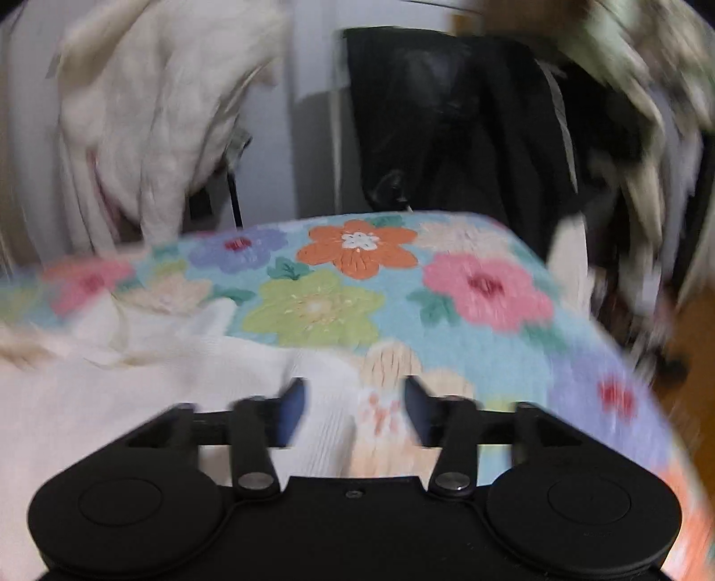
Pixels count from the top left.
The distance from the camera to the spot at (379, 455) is 21 cm.
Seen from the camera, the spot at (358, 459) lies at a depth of 21 cm.
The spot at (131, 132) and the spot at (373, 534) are 81 cm apart.
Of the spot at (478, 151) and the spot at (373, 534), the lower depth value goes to the spot at (373, 534).
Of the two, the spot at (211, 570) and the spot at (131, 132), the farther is the spot at (131, 132).
